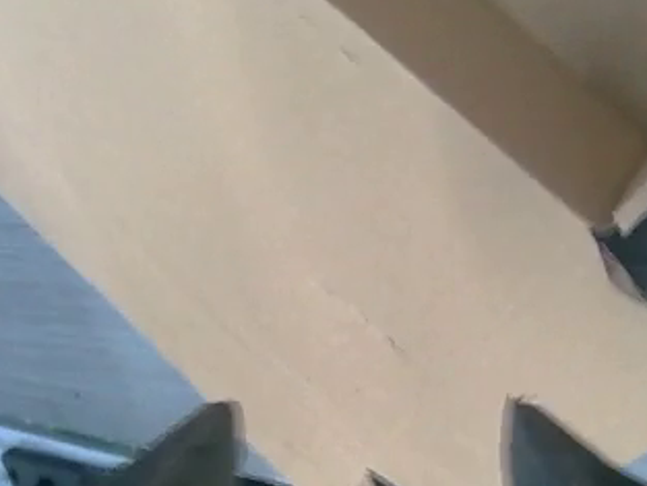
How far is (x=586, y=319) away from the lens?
218mm

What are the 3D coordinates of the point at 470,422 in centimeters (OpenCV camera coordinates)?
(5.1, 6.3, 27.5)

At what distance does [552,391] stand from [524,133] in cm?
7.9

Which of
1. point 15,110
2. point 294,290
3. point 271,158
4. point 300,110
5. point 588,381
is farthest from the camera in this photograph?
point 15,110

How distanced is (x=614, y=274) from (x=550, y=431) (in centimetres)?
9.5

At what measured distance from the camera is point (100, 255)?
40.0 cm

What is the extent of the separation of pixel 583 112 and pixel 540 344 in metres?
0.07

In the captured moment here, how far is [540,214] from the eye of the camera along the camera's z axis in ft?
0.69

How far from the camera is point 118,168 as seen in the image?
343 mm

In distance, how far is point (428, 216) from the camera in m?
0.24

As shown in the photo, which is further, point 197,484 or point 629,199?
point 629,199

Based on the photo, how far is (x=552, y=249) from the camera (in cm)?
21.4

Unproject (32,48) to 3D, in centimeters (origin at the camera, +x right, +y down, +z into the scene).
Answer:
(-11.5, -7.6, 33.6)

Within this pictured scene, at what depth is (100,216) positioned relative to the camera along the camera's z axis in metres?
0.38

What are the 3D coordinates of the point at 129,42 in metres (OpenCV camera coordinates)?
(-0.066, -0.068, 0.291)

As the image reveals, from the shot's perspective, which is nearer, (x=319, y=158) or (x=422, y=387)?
(x=319, y=158)

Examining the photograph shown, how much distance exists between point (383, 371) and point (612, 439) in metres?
0.09

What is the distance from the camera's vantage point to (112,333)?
0.44 metres

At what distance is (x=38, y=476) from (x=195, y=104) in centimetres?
34.0

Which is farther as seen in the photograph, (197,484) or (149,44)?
(149,44)

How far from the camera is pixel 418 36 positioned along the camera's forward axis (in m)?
0.23

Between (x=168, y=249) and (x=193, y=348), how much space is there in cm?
5.9

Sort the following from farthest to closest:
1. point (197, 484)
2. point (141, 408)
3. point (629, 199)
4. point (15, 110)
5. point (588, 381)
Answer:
point (141, 408) → point (15, 110) → point (588, 381) → point (629, 199) → point (197, 484)
